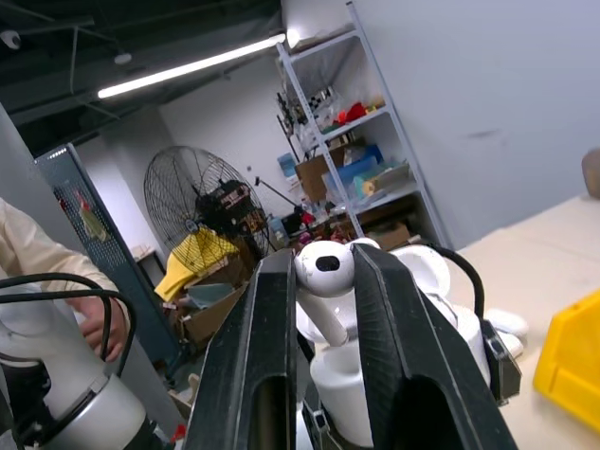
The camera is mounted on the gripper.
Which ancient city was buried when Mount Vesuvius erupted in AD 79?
Pompeii
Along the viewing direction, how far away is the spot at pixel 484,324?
The photo places the spot at pixel 484,324 at a depth of 17.7 centimeters.
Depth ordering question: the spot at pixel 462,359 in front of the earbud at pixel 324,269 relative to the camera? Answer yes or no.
yes
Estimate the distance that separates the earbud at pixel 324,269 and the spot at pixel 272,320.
As the crow flies, the earbud at pixel 324,269 to the spot at pixel 272,320 is 3.4 centimeters.
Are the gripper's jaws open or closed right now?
Closed on an object
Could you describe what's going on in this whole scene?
A black two-fingered gripper is at work over a pale tabletop, with a small white item between its tips and more white objects behind it. Part of a white robot arm and a person's hand and sleeve show on the left. The background is a cluttered workshop with a large fan, cardboard boxes and metal shelving under a long ceiling light.
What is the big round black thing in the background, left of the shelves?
A caged fan
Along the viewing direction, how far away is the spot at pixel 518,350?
In camera coordinates, the spot at pixel 518,350 has a depth of 39.9 centimeters.
